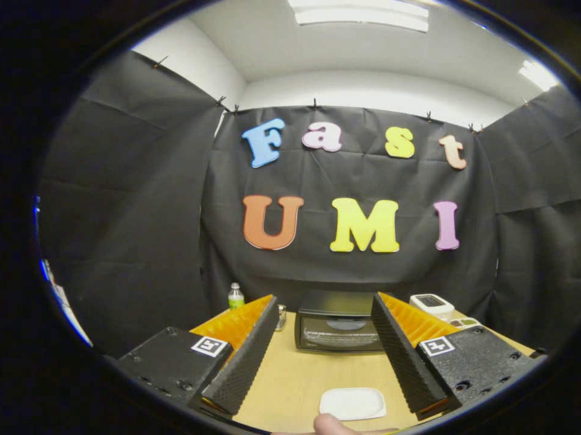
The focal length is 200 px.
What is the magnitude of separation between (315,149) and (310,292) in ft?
2.721

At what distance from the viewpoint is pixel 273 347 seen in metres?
0.504

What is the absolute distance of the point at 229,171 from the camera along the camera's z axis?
3.332 ft

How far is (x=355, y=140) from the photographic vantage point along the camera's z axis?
99.4cm

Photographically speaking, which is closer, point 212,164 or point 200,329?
point 200,329

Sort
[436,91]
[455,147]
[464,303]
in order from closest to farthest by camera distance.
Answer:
[464,303]
[455,147]
[436,91]

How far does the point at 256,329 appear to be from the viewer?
0.095 metres

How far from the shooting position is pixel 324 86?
4.780ft

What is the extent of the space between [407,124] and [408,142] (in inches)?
7.40

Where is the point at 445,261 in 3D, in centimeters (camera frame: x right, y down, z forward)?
(80.0, 27.5, 75.8)

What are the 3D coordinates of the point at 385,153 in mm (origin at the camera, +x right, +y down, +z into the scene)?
(526, -431, 955)

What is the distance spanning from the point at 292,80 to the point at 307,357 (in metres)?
2.464

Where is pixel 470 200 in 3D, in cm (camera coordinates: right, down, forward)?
(105.6, -12.9, 77.9)

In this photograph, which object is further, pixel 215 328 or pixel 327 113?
pixel 327 113

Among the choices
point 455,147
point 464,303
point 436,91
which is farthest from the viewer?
point 436,91

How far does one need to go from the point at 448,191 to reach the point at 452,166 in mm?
220

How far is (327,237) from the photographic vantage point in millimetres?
903

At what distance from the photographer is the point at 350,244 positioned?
87.8 centimetres

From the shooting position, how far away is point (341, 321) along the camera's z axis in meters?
0.451

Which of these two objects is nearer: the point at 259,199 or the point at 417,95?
the point at 259,199

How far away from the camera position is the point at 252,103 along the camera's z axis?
5.386ft

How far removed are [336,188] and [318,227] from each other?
0.250 metres

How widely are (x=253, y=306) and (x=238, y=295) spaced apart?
1.946 feet
